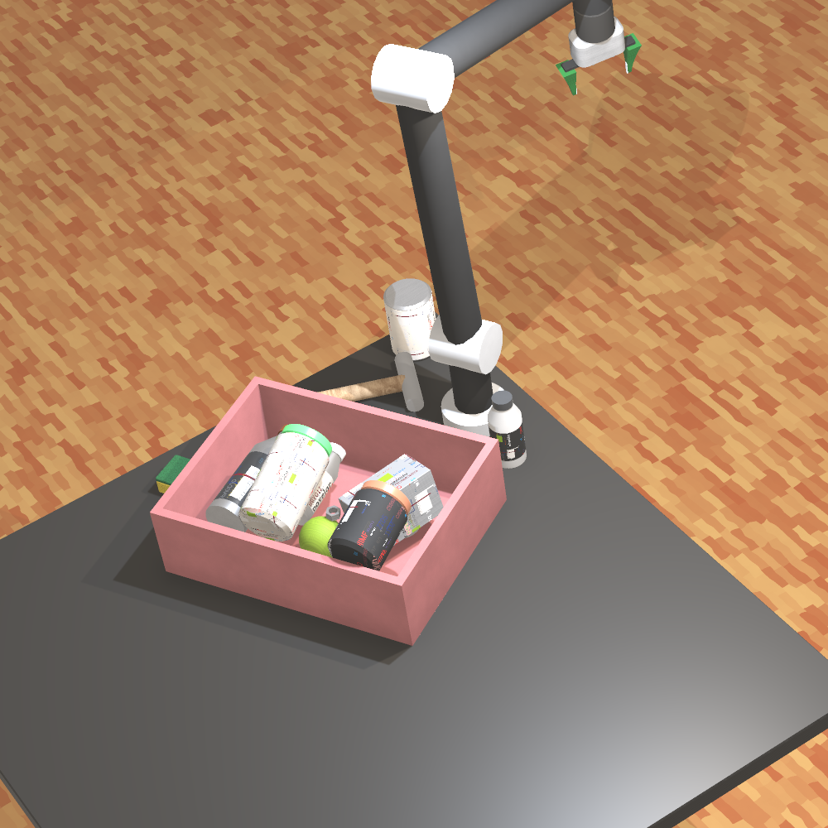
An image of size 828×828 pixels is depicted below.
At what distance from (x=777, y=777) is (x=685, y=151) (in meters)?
1.74

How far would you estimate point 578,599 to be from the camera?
342.9 cm

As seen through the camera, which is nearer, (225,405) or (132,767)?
(132,767)

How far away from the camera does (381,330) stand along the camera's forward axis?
5.13 m

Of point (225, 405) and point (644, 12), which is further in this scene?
point (644, 12)

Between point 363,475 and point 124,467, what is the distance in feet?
4.47

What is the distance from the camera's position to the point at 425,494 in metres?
3.50

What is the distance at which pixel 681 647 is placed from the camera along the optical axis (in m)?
3.34

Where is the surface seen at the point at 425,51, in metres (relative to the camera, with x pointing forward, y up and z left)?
(3.250, 0.473, -0.015)

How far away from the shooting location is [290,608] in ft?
11.43

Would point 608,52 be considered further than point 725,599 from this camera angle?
Yes

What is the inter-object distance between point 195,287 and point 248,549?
1947 millimetres

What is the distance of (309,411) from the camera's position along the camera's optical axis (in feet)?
11.96

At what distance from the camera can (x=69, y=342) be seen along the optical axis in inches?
205.83

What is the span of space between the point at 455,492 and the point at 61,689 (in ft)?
1.99

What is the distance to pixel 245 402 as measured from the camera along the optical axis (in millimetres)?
3635

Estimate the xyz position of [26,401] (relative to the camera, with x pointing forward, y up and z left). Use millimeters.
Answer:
(5107, 26, 796)

